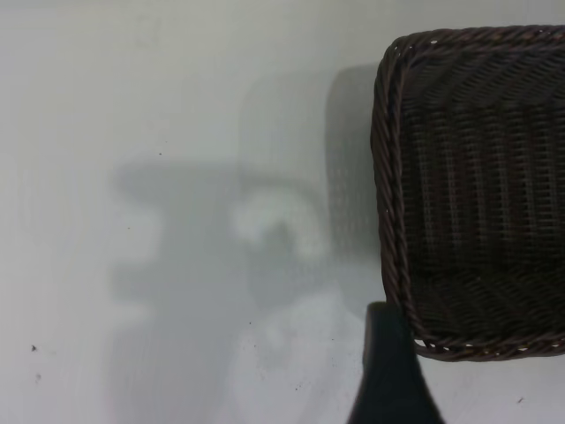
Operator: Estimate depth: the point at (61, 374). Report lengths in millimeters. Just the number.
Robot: 357
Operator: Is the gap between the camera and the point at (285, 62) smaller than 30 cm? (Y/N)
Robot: N
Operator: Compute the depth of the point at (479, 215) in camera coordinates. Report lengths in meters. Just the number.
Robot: 0.377
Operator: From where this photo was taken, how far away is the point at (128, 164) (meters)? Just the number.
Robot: 0.374
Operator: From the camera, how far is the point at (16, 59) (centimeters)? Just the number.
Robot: 36.7
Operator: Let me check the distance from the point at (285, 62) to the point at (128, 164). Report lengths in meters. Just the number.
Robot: 0.135
